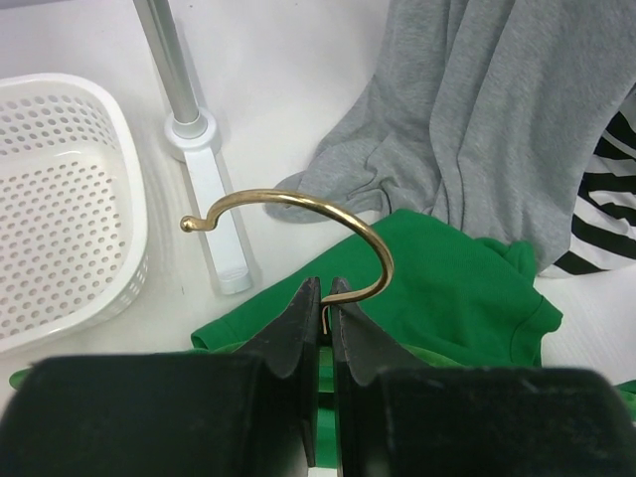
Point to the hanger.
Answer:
(286, 197)

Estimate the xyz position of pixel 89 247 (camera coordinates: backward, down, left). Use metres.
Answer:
(-0.370, 0.008, 0.224)

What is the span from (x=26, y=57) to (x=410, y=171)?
1.553ft

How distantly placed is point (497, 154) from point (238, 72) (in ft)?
1.040

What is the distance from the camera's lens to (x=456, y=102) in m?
0.357

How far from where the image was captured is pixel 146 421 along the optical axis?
0.031m

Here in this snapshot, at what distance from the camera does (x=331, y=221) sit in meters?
0.406

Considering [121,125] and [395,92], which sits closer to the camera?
[121,125]

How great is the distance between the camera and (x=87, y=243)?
0.373 metres

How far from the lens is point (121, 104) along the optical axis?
0.444m

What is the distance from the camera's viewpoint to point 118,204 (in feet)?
1.278

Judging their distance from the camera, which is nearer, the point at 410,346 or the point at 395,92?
the point at 410,346

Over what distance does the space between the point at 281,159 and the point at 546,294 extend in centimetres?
31.1

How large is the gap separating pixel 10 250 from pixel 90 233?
0.071 m

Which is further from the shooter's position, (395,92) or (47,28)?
(47,28)

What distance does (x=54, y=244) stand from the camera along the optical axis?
0.370 meters

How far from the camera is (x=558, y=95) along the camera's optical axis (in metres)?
0.304

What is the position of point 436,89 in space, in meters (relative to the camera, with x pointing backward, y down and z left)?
(-0.387, -0.150, -0.114)
